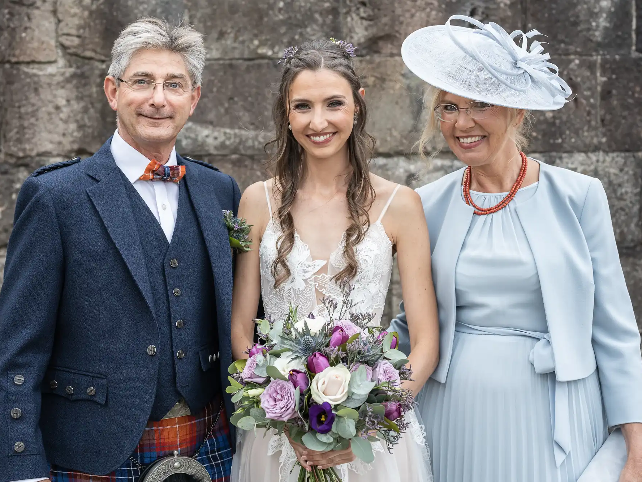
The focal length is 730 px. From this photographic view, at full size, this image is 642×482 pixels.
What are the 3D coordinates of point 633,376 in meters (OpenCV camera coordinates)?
(1.21, 0.53, 2.83)

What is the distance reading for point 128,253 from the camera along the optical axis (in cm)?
258

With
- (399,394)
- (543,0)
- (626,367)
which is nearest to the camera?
(399,394)

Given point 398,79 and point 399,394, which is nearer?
point 399,394

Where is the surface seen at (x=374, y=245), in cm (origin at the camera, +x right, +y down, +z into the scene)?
(22, 2, 296)

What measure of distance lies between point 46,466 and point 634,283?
3.40m

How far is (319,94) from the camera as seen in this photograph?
2.92 metres

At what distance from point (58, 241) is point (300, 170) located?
1109mm

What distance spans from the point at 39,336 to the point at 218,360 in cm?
67

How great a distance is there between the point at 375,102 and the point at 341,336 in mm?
2302

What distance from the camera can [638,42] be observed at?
426 cm

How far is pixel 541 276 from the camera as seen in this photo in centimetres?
283

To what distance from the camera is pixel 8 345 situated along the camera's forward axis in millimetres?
2523

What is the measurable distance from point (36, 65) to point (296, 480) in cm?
288

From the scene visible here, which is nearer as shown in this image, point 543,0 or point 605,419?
point 605,419

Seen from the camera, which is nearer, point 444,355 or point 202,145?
point 444,355

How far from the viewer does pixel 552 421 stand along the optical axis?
2.83 metres

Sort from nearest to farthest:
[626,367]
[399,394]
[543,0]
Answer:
[399,394] < [626,367] < [543,0]

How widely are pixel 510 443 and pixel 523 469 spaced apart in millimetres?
110

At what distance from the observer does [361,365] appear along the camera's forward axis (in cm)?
234

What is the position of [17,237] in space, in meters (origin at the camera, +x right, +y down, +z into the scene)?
(-1.08, -0.01, 2.57)

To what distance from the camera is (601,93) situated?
14.1ft

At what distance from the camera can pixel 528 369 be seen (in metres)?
2.87
